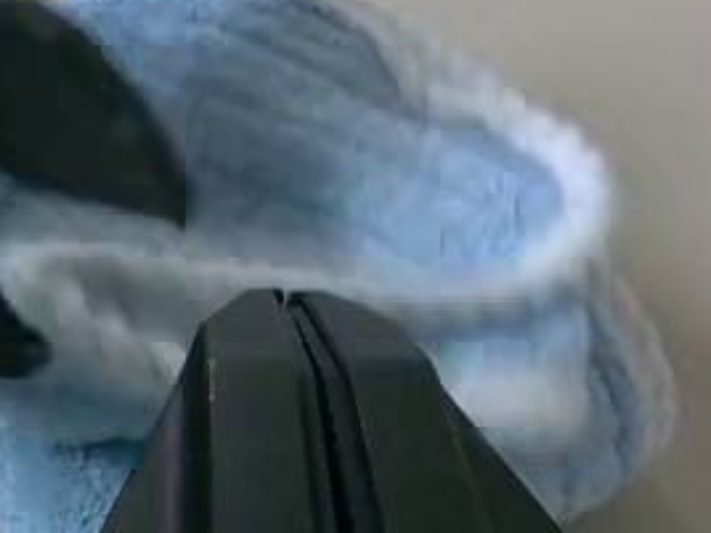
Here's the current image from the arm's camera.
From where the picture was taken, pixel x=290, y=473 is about 6.7 cm away.
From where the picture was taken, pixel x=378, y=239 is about 18.0 cm away.
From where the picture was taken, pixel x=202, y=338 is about 8.1 cm away.
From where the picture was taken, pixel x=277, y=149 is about 18.5 cm away.
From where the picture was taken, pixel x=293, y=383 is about 7.5 cm away.
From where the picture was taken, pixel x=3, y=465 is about 14.4 cm away.
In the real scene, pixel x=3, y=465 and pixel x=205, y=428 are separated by 8.6 cm, point to point.
